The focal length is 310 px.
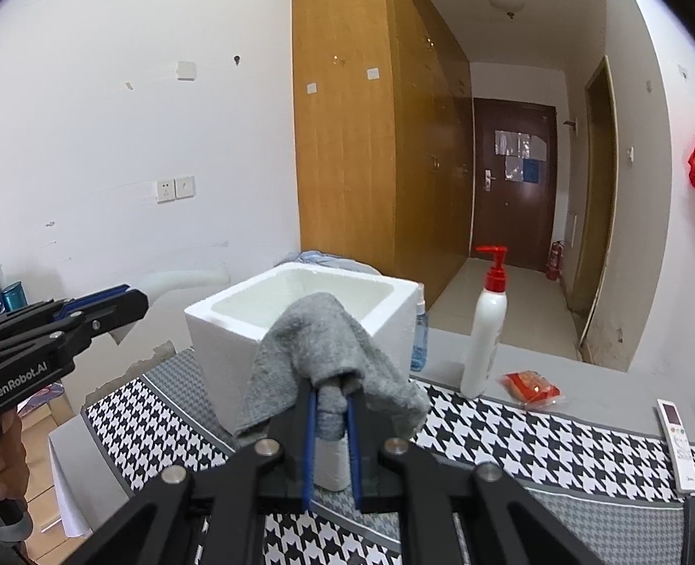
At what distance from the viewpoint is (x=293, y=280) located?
0.38m

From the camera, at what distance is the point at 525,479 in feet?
0.77

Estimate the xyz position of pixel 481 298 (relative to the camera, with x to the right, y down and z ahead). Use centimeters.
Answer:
(16.0, 1.7, 34.3)

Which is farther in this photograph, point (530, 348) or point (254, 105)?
point (530, 348)

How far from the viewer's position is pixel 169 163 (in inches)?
38.88

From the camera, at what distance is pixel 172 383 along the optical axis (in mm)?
396

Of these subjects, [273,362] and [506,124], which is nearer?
[273,362]

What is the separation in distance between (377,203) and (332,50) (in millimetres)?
884

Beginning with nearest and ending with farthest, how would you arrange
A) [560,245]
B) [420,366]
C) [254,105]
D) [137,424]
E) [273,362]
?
[273,362] < [137,424] < [420,366] < [254,105] < [560,245]

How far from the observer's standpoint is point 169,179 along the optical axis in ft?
3.30

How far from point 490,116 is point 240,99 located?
121.20 inches

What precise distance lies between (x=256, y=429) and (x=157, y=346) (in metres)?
1.24

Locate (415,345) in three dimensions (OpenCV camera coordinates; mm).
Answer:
(99, 91, 430)

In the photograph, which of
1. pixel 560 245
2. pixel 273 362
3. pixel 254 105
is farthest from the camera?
pixel 560 245

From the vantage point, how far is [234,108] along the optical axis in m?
1.18

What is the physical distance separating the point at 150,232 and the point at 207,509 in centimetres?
119.4

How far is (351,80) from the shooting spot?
1287 millimetres

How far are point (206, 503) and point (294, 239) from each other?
1716mm

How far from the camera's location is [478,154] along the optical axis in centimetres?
325.1

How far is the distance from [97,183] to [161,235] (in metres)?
0.35

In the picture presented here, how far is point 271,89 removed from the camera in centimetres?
133.0

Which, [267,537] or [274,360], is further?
[267,537]

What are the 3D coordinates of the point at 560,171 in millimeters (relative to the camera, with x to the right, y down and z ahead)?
(2480, -1340, 2758)
